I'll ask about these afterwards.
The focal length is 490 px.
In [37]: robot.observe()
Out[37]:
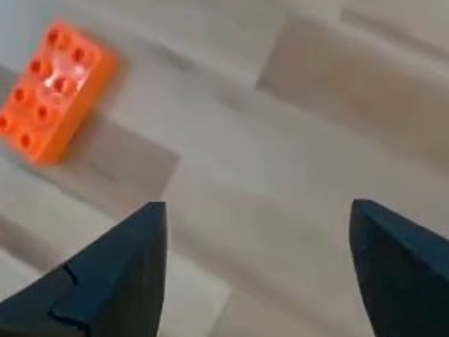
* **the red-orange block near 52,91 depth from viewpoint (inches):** 8.9
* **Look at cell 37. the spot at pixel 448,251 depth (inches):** 3.2
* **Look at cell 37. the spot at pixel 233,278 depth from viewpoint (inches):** 9.2
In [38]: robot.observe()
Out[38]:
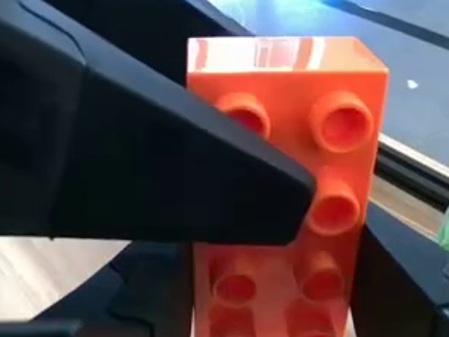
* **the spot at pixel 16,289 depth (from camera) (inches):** 15.8
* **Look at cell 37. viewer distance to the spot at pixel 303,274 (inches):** 8.9
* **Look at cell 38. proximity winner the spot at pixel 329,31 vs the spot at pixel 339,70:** spot at pixel 339,70
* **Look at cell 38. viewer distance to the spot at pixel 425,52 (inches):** 74.5
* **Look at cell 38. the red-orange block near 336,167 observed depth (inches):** 3.3
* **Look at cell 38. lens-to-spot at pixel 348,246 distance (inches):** 3.3
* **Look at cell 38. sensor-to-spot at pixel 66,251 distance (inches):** 16.6
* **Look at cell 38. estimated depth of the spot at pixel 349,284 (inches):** 3.3
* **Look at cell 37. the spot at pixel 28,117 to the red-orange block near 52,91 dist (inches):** 0.7
